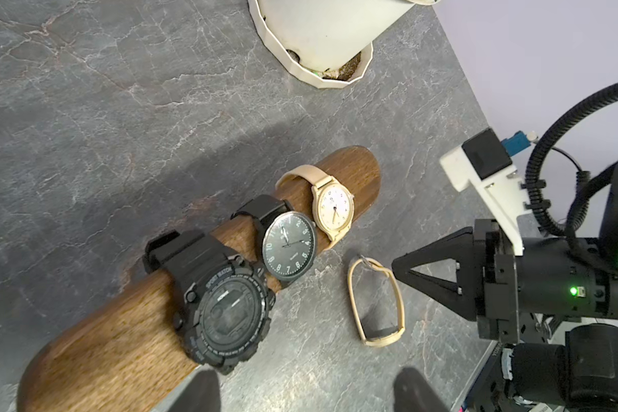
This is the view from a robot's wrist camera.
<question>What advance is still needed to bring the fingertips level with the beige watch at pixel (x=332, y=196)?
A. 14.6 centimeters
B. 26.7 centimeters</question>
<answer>A</answer>
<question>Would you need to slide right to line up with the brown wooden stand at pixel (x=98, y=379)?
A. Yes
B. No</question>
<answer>B</answer>
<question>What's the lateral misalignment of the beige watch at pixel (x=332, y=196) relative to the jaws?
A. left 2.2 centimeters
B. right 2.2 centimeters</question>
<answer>B</answer>
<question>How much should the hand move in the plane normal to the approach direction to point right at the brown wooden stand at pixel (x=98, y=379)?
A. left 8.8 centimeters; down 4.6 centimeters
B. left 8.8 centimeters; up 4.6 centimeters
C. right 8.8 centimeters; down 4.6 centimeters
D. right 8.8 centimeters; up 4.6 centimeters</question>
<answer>A</answer>
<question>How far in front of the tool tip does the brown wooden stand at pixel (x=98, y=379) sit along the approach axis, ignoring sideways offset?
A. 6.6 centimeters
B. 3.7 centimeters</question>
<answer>B</answer>
